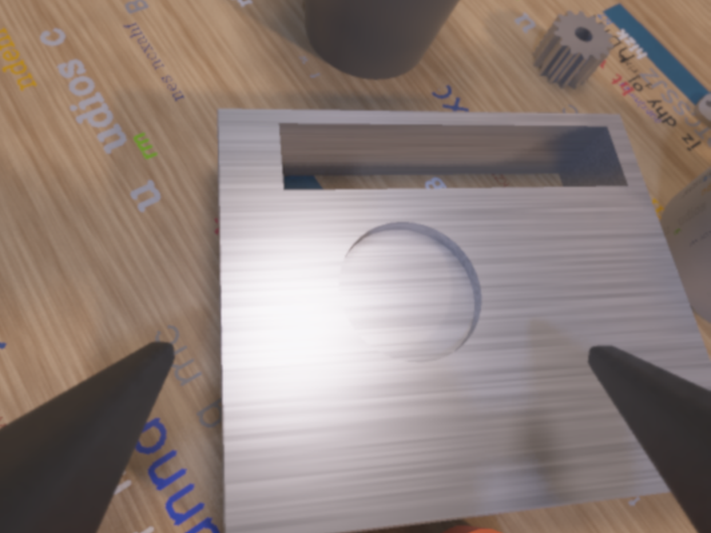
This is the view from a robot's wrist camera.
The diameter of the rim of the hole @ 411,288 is 4.5cm.
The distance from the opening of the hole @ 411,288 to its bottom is 0.6cm.
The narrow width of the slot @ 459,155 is 2.6cm.
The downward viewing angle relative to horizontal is 66°.
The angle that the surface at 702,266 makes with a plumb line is 4°.
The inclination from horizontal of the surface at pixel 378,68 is 82°.
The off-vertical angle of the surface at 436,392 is 90°.
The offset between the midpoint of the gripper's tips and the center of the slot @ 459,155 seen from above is 8.4cm.
